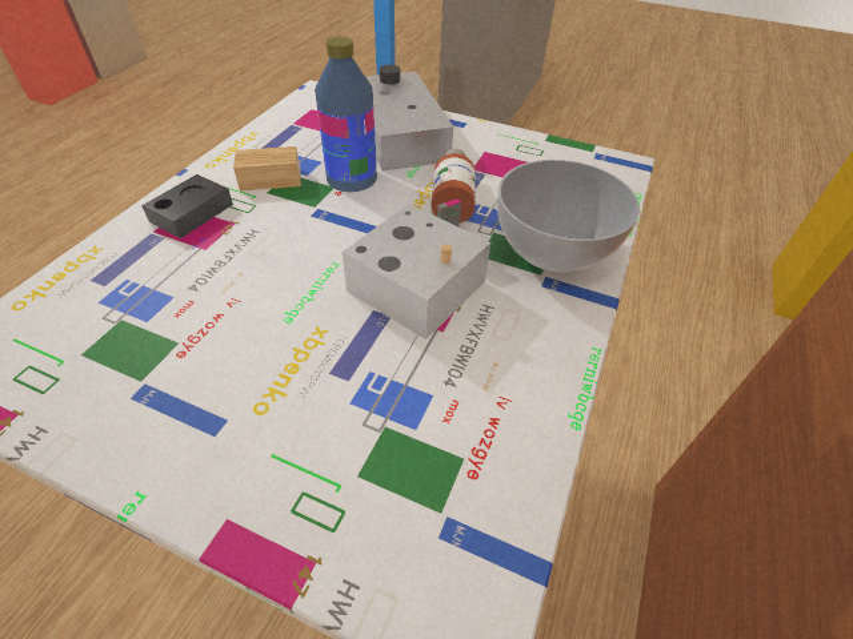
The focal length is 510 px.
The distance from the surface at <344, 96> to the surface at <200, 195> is 8.4 inches.
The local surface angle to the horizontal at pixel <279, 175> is 90°.
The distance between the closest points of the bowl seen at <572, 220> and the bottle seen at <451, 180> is 1.5 inches.
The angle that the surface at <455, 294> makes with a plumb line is 0°.
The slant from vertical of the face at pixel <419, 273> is 90°.
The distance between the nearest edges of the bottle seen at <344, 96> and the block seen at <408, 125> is 0.4 inches.
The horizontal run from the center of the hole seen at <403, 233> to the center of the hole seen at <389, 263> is 2.0 inches.
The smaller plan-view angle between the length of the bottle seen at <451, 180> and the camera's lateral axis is 87°.
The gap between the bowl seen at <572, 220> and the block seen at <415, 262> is 1.0 inches.
